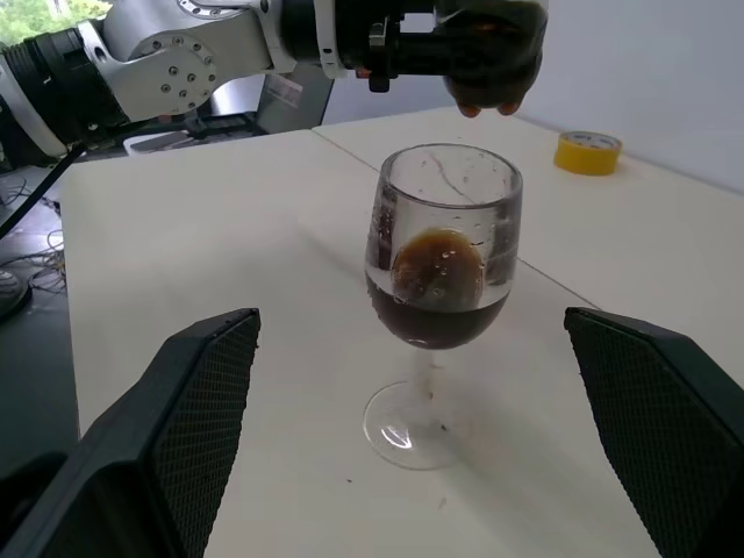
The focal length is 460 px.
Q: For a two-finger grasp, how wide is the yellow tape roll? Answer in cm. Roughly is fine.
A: 8 cm
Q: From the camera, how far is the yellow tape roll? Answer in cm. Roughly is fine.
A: 62 cm
